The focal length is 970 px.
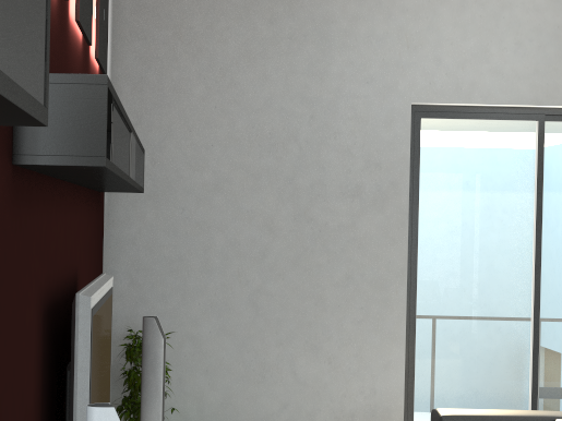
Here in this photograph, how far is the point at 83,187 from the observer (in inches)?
215

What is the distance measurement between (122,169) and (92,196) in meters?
1.84

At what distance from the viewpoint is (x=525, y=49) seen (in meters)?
7.40

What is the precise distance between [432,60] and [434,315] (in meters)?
1.90

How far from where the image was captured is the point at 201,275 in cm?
714

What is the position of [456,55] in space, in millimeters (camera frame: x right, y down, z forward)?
(1283, -1145, 7344)

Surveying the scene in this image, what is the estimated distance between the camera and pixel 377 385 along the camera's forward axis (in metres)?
7.27

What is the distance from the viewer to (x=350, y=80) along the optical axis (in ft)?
23.8

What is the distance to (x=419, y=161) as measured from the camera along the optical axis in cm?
741

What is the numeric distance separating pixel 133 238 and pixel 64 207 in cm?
251

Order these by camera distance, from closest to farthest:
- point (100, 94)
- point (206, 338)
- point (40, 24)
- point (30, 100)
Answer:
point (30, 100) < point (40, 24) < point (100, 94) < point (206, 338)

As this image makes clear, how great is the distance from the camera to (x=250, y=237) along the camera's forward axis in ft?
23.5

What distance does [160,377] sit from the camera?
6.18 metres

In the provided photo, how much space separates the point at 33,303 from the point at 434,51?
451 cm

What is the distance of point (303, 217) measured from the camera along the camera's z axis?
284 inches

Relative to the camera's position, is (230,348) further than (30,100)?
Yes

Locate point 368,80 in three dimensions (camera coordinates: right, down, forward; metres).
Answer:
(0.64, -0.96, 7.27)

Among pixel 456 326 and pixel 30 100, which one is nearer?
pixel 30 100

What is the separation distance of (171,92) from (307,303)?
1.86 meters

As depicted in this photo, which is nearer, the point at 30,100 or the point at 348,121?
the point at 30,100

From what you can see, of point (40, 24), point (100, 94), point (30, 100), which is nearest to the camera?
point (30, 100)

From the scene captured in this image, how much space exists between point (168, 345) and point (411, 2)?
3103 millimetres

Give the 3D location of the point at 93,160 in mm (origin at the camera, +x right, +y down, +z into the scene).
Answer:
(-611, -162, 3113)
